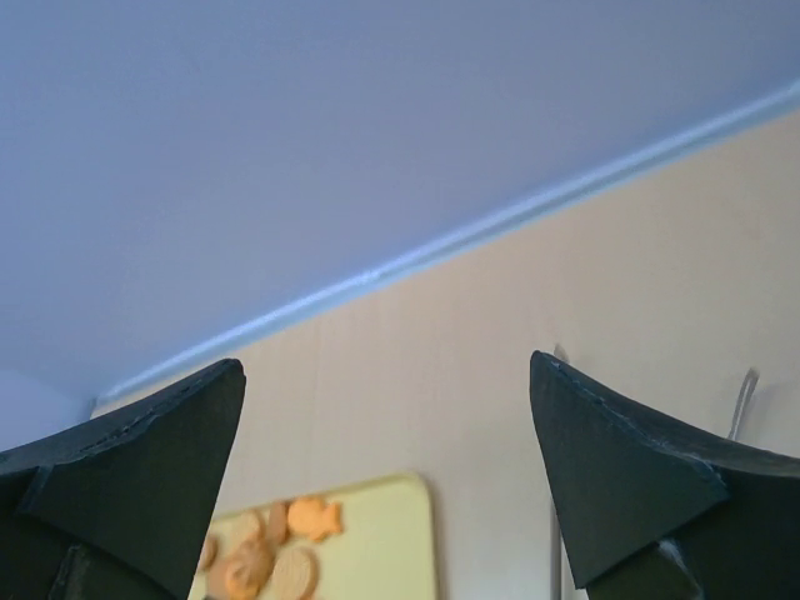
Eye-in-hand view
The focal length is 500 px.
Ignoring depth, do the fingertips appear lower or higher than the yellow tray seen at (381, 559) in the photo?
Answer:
Higher
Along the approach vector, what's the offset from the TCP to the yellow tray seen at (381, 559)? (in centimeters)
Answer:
2.0 centimeters
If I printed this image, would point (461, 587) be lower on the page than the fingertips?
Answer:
Yes
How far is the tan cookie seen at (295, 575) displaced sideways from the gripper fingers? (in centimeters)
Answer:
9.0 centimeters left
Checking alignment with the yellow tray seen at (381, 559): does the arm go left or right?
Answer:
Left
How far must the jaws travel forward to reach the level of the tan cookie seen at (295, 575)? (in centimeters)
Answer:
1.5 centimeters
